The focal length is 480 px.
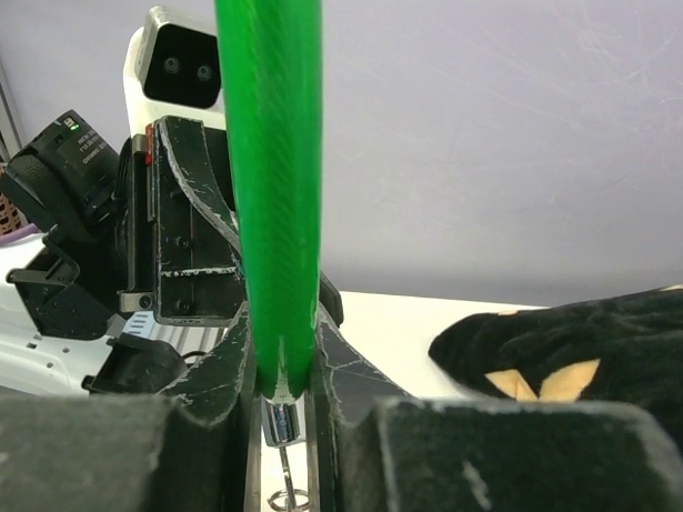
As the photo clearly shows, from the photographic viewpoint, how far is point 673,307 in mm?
494

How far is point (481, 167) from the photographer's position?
2.118 feet

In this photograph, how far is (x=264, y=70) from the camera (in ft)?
0.222

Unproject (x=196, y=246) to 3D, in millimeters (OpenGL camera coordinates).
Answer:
(-69, 5, -220)

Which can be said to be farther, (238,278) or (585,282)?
(585,282)

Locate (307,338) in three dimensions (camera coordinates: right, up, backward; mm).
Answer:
(-8, -18, -104)

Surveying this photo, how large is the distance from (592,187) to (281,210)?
67.8 centimetres

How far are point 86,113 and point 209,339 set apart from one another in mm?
337

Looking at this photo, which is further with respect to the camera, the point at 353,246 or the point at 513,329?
the point at 353,246

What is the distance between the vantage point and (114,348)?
415 mm

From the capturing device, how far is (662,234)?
0.711 meters

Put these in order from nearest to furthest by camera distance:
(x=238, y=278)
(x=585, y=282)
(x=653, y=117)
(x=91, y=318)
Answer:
1. (x=238, y=278)
2. (x=91, y=318)
3. (x=653, y=117)
4. (x=585, y=282)

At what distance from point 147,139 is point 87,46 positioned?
1.371 feet

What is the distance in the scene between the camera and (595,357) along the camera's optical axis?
1.591ft

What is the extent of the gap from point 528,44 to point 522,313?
302 mm

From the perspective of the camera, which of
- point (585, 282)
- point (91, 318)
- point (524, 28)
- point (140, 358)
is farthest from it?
point (585, 282)

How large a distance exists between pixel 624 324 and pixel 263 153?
50.8cm

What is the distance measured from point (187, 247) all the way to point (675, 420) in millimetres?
421

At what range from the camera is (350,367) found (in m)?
0.092

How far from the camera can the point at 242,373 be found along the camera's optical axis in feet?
0.287

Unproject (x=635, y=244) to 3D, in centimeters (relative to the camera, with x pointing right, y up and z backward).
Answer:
(41.3, 1.6, -72.2)

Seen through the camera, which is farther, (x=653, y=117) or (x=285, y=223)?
(x=653, y=117)

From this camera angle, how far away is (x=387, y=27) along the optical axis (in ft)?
1.763
